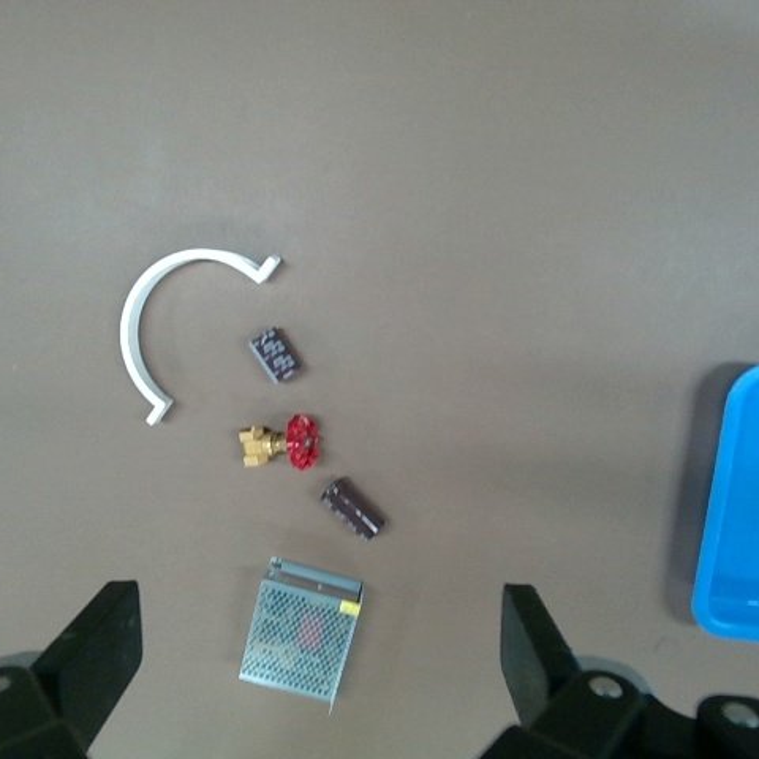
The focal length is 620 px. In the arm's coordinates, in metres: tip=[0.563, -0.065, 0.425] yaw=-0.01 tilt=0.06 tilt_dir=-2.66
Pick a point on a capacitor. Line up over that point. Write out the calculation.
Capacitor: at (354, 505)
Where the gripper would land: (371, 399)
Offset right in the picture ≈ -0.017 m
Offset up in the picture ≈ -0.101 m
Picture right, in the arm's axes = (cos(yaw), sin(yaw)) = (cos(-0.01), sin(-0.01)) = (1.000, -0.010)
Picture up, in the arm's axes = (-sin(yaw), cos(yaw)) = (0.010, 1.000)
Move = offset right × picture right + offset up × picture up = -0.017 × (1.000, -0.010) + (-0.101) × (0.010, 1.000) = (-0.018, -0.101) m
Goal = tip + move = (0.563, -0.065) + (-0.018, -0.101) = (0.545, -0.166) m
Length of the move = √((-0.018)² + (-0.101)²) = 0.103 m
Already lined up (within 0.02 m)? 0.103 ≥ 0.02, so no
